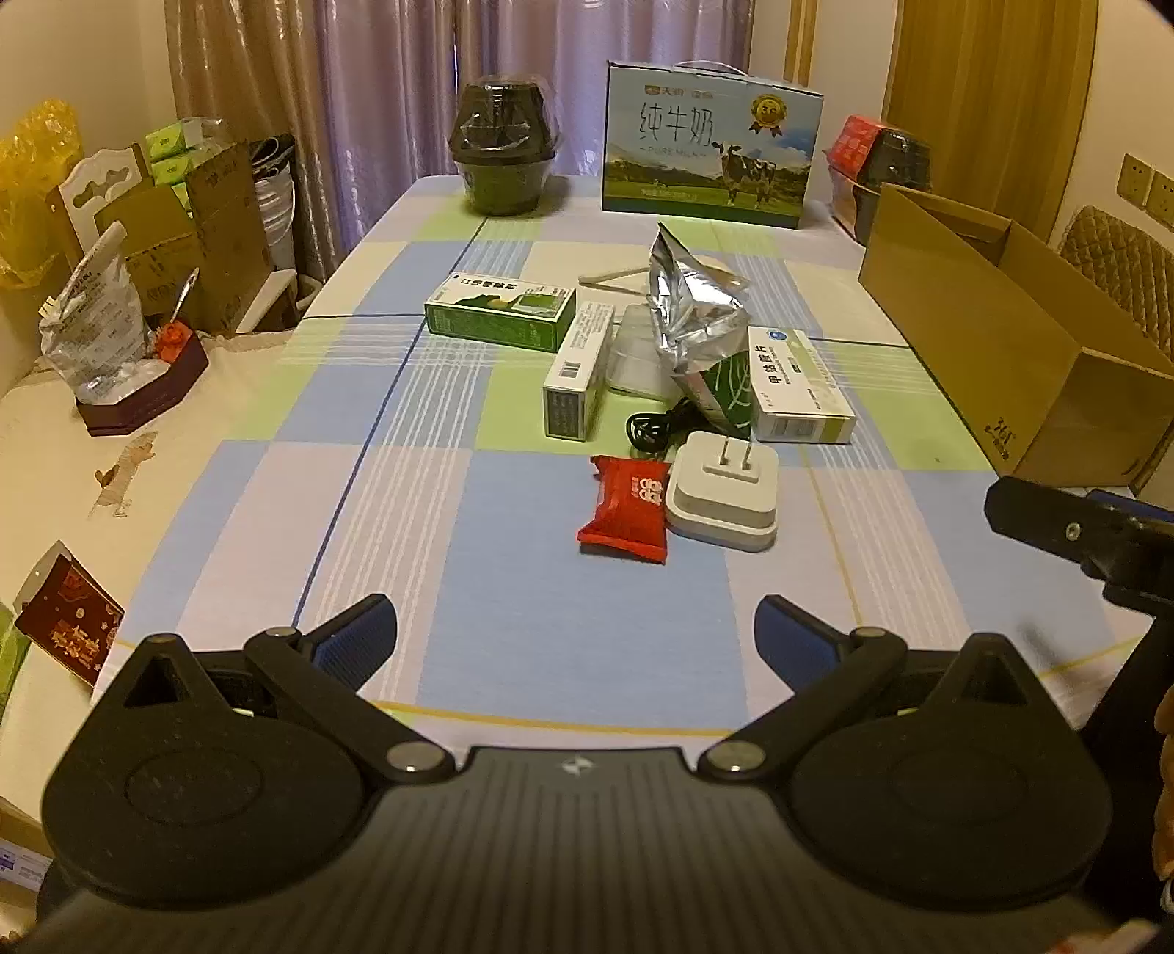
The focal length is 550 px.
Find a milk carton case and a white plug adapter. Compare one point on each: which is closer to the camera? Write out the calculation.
Milk carton case: pixel (709, 147), depth ≈ 58.6 cm
White plug adapter: pixel (723, 496), depth ≈ 27.9 cm
Comparison: 27.9 < 58.6
Closer: white plug adapter
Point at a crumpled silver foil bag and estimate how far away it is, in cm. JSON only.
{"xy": [687, 309], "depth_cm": 35.1}
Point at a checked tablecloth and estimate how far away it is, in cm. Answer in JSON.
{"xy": [243, 500], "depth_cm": 29.9}
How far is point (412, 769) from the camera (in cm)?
5.7
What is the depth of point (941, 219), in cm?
48.1
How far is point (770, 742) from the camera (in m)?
0.062
